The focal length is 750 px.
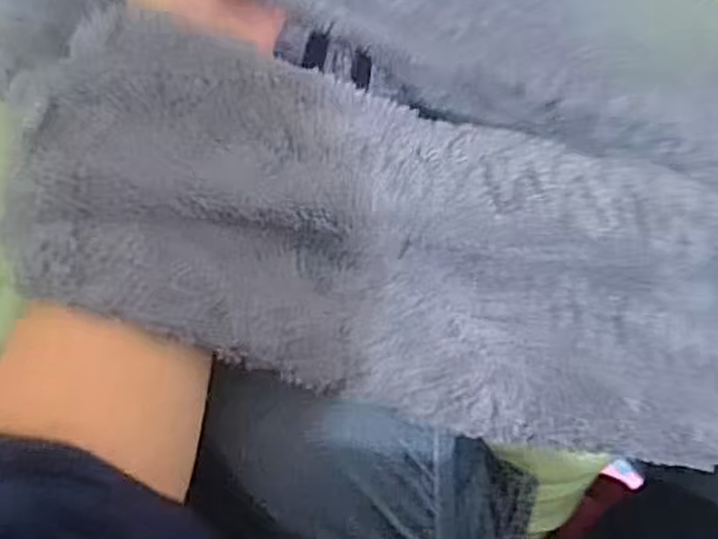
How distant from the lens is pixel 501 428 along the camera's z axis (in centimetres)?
40.2

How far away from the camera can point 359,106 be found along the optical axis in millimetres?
360

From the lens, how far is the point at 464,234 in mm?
361

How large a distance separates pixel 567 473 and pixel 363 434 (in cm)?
25.7

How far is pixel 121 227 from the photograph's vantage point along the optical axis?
1.023ft

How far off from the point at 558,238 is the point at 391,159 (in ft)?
0.334

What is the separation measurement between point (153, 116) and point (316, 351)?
0.412ft

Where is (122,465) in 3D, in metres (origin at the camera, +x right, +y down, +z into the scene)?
(-0.091, 0.076, 0.310)

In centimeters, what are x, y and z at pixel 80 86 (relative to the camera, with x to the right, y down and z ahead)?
(-11.5, -7.7, 31.6)

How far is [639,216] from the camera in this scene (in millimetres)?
390

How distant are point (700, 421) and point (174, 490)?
298mm

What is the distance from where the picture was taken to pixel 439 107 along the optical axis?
449 millimetres

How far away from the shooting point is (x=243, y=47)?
34.0 cm

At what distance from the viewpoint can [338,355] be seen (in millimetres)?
351

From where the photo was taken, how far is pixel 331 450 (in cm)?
38.3

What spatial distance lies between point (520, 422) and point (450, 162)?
149 millimetres

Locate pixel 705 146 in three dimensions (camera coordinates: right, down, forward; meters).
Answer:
(0.222, -0.079, 0.454)
